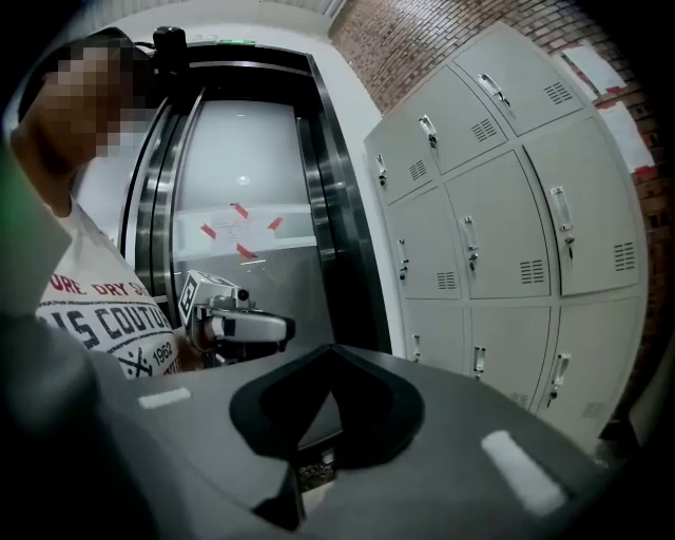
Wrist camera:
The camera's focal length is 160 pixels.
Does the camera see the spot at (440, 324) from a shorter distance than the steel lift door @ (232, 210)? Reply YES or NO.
YES.

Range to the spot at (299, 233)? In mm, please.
801 mm.

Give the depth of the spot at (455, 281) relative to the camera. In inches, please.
19.6 in.

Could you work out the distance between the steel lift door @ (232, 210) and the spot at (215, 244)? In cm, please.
18.2 cm.

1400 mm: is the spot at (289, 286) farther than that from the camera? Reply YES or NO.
NO.

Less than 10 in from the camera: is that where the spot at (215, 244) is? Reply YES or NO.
NO.

